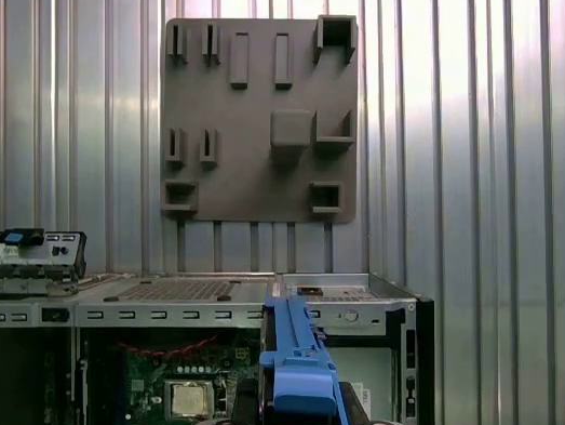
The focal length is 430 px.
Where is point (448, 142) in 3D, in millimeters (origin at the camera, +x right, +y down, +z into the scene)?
(180, -76, 468)

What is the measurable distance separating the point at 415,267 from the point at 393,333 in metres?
0.18

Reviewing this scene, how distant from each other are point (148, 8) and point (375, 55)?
25.4cm

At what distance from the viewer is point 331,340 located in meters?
0.29

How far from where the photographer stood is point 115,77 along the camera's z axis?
46.2 centimetres

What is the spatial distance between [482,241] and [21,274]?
1.462 ft

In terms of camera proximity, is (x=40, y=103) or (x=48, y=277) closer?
(x=48, y=277)

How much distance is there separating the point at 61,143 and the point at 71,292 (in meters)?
0.21

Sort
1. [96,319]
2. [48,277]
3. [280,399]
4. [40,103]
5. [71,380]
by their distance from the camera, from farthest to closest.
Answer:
[40,103] → [71,380] → [48,277] → [96,319] → [280,399]

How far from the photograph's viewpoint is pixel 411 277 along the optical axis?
1.519 feet

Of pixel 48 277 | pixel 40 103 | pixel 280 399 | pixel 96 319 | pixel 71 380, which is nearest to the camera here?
pixel 280 399

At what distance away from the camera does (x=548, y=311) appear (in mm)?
466

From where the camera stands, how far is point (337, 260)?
1.512 feet

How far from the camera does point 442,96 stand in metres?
0.47

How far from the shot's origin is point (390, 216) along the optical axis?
1.523 feet

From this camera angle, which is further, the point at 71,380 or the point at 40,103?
the point at 40,103

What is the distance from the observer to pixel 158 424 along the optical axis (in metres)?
0.43

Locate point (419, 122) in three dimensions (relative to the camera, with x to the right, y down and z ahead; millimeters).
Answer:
(148, -97, 468)

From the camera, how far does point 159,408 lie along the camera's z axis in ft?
1.43

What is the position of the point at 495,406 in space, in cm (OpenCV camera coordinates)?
(23.0, 21.0, 46.2)

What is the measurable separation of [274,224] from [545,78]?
1.099ft

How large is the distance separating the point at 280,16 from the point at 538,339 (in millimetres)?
448

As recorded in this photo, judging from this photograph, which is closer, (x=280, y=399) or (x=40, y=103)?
(x=280, y=399)
